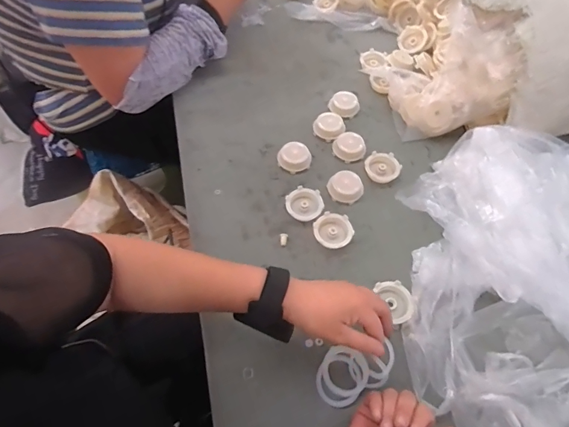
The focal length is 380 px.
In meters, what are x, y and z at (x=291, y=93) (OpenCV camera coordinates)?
(0.013, -0.223, 0.711)

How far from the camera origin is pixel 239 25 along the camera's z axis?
824 millimetres

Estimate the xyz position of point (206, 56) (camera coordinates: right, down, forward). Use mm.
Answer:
(-148, -297, 724)

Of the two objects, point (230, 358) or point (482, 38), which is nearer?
point (230, 358)

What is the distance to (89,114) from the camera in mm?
796

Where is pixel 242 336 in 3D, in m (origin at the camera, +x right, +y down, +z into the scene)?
(-0.053, 0.153, 0.474)

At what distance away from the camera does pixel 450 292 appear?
48.9cm

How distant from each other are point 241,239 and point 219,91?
1.038ft

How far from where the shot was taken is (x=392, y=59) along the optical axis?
73.8 cm

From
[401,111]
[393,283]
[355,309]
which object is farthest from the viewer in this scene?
[401,111]

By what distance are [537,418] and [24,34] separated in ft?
3.04

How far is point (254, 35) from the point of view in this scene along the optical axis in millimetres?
810

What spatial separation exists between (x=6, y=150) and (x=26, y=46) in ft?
3.72

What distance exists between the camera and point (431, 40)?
0.76 m

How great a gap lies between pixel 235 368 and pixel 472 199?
0.34 m

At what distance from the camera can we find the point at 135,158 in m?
0.98

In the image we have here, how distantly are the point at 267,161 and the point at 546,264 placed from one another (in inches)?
15.92

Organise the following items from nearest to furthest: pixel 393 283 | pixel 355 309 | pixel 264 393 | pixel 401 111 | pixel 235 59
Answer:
pixel 355 309, pixel 264 393, pixel 393 283, pixel 401 111, pixel 235 59

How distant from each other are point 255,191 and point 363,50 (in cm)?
40.3

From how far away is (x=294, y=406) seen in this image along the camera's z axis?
0.44 m

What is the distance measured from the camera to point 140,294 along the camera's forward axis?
381 mm

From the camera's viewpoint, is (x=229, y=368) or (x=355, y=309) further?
(x=229, y=368)

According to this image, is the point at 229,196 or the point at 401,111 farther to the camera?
the point at 401,111
